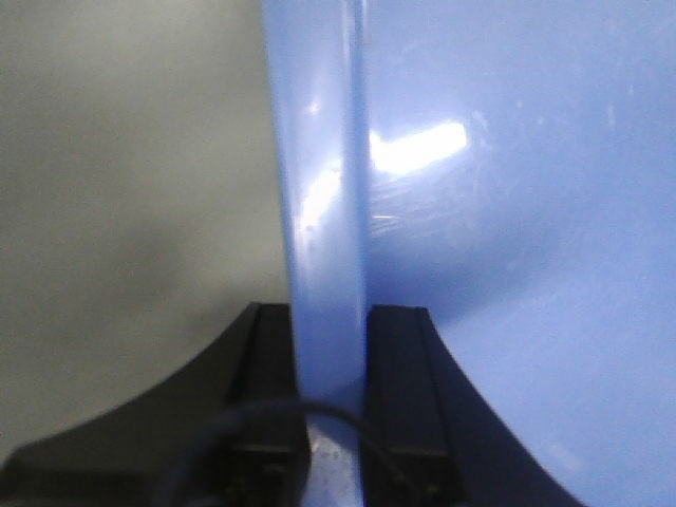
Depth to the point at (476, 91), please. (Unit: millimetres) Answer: Approximately 131 millimetres.
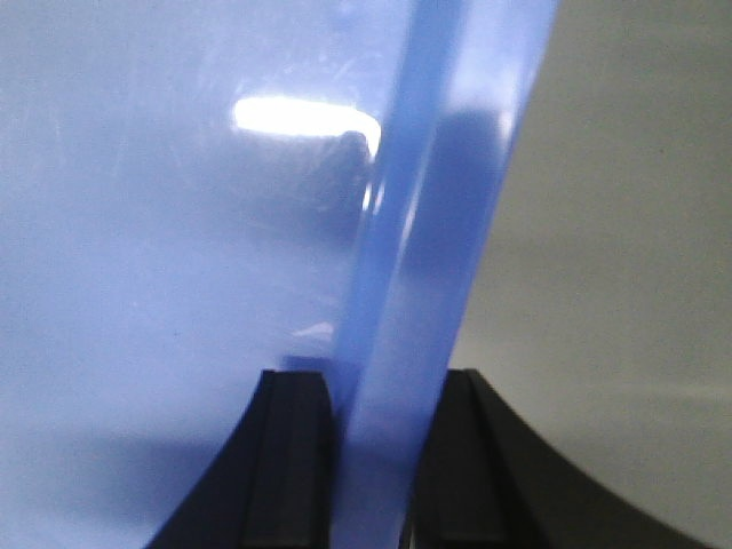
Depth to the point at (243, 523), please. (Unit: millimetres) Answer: Approximately 67 millimetres.
